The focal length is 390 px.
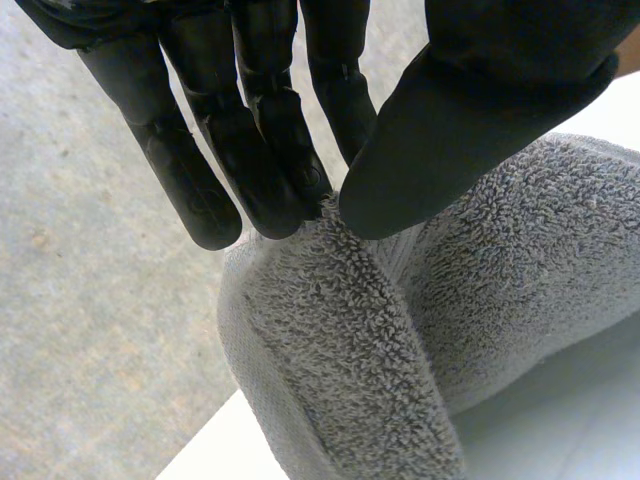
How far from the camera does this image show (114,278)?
637mm

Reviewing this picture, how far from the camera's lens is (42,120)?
0.594m

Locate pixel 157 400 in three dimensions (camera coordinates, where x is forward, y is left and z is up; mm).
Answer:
(664, 278, -268)

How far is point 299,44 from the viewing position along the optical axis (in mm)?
782

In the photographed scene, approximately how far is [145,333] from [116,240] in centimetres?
16.2

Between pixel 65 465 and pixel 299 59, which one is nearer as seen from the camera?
pixel 65 465

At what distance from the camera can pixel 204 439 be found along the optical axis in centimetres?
65.8

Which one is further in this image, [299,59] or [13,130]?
[299,59]

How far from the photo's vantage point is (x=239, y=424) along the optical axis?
63.3 cm

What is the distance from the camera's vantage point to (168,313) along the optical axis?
0.673 metres

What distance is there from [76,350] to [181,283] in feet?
0.612

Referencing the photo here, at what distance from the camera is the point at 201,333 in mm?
697

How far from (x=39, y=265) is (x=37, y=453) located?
0.934 ft

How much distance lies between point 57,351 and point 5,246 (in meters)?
0.175

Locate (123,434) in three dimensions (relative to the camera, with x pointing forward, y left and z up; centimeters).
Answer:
(64.0, 32.5, -31.5)

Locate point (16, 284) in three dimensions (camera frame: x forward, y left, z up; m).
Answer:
(0.579, 0.453, -0.061)

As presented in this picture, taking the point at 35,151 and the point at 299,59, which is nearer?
the point at 35,151

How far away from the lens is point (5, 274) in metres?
0.574

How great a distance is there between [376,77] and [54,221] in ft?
2.240

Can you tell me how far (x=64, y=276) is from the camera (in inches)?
23.88

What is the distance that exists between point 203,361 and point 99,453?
0.207 metres
